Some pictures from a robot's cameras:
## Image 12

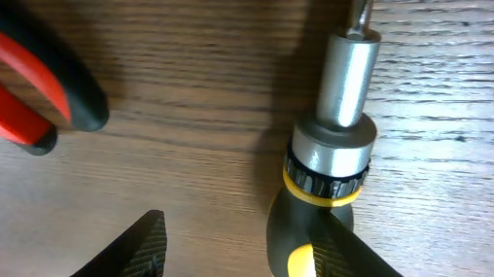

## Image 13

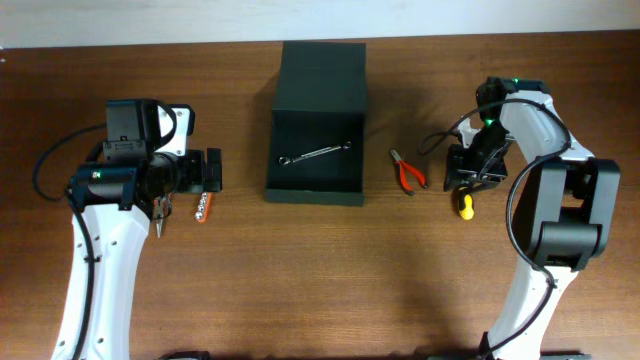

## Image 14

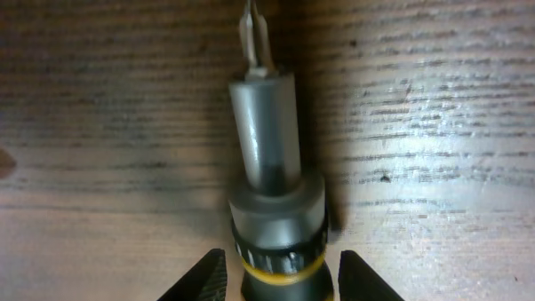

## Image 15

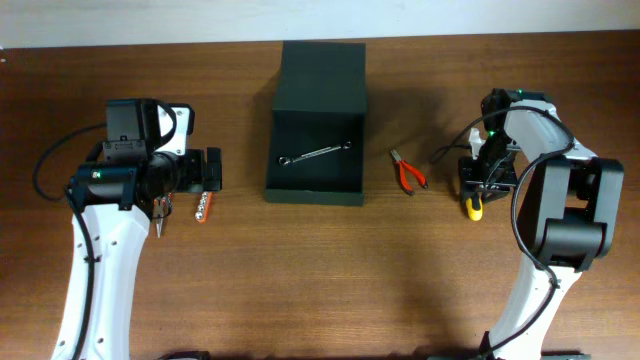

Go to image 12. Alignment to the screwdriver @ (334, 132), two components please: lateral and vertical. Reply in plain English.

0.026 m right and 0.031 m up in the end effector's frame.

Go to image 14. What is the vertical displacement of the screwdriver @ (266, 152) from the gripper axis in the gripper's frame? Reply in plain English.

About 0.046 m up.

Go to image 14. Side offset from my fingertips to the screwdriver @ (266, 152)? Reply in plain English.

Roughly 0.003 m left.

